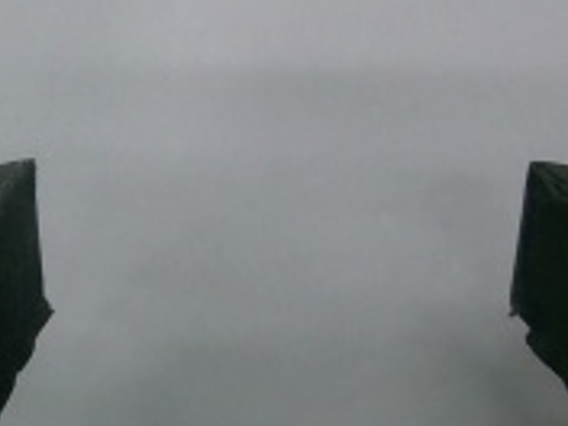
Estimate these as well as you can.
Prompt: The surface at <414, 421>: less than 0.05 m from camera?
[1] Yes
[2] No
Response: [2]

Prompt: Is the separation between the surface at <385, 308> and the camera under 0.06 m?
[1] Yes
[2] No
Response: [2]

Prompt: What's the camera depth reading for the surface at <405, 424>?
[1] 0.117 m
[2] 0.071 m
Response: [1]

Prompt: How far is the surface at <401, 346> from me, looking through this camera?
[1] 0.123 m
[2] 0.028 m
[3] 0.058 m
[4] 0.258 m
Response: [1]

